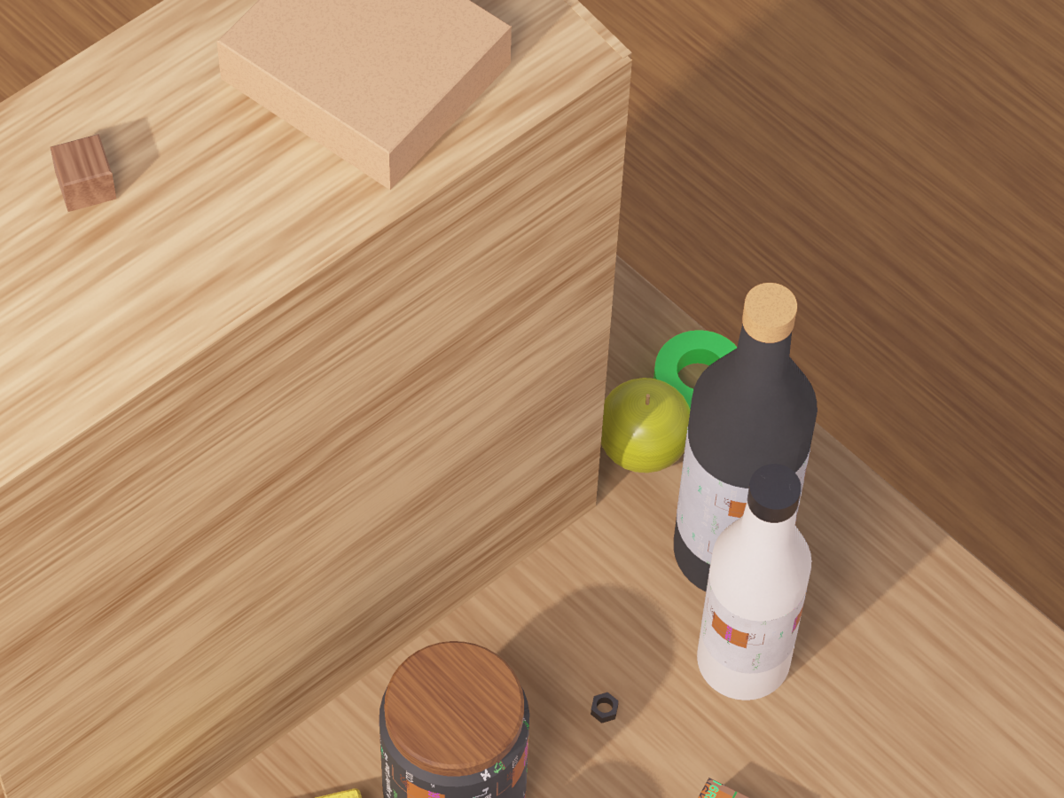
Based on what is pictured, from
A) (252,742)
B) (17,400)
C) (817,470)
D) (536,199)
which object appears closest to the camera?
(17,400)

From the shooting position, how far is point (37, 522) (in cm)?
156.8

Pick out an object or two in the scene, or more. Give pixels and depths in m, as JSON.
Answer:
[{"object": "jar", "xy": [454, 726], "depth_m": 1.857}, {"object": "box", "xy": [367, 72], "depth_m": 1.600}]

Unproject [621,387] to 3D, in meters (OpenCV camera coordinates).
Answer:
(0.058, -0.007, 2.069)

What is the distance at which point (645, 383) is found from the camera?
6.776 ft

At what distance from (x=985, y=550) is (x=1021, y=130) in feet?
1.604

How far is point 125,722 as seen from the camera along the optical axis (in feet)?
5.949

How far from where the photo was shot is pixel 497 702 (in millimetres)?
1865

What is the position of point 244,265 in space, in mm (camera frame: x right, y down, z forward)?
(-144, -67, 1582)

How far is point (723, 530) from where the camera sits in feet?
6.292

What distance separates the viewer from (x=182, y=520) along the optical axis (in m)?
1.677

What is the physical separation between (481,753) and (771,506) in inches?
8.78

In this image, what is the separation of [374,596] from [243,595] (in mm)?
150

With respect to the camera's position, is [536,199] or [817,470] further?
[817,470]

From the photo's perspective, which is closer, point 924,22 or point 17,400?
point 17,400

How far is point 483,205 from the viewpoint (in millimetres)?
1652

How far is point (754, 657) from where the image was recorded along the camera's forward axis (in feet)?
6.425

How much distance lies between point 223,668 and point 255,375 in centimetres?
29.7
